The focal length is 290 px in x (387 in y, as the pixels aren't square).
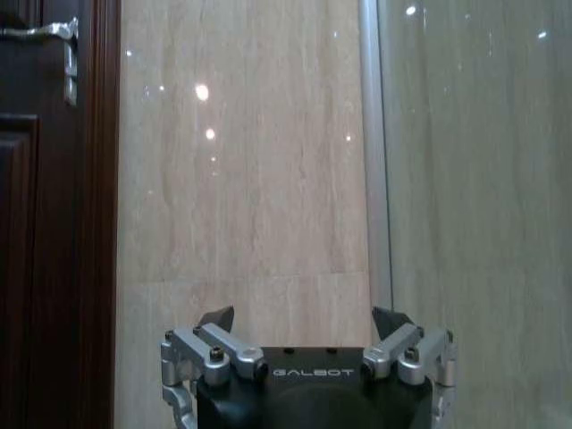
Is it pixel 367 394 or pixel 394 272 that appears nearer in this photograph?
pixel 367 394

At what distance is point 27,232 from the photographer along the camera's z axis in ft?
1.95

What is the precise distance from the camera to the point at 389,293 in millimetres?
582

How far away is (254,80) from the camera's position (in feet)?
2.01

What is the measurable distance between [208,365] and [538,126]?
90.4 centimetres

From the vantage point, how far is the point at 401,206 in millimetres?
622

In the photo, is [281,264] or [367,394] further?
[281,264]

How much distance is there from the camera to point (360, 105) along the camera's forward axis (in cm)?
65.2

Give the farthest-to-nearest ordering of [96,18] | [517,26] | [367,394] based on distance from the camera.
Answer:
[517,26], [96,18], [367,394]

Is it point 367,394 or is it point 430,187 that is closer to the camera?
point 367,394

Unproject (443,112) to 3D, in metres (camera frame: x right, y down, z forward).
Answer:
(0.352, -0.185, 0.668)

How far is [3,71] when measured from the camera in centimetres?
61.1

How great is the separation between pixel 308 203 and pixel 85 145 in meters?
0.43

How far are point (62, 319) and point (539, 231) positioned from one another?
3.442ft

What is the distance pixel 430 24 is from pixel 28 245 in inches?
37.72

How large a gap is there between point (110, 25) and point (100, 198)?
25.2cm

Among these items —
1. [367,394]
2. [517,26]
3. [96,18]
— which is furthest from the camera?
[517,26]

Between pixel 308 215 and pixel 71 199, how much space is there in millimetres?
506

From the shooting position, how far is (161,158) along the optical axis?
1.849ft

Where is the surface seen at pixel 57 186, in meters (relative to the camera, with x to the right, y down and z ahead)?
(-0.493, -0.052, 0.610)

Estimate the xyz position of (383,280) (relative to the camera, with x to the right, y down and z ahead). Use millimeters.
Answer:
(186, 91, 582)

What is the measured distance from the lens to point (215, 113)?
1.939 ft

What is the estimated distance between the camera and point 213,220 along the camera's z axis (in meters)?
0.57
